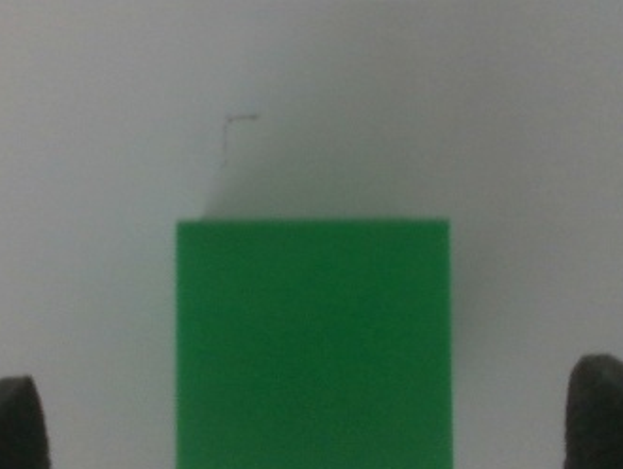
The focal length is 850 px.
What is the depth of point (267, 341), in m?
0.147
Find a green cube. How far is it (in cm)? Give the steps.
Position in the image: (312, 297)
Edges: (178, 361), (450, 358)
Apparent span = sqrt((450 - 178)**2 + (361 - 358)**2) = 272 px
Physical span ~ 5.0 cm
Distance from the camera = focal length * physical span / apparent span = 850 * 5.0 / 272 = 15.6 cm
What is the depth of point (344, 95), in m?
0.198
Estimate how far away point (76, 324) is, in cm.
19.6
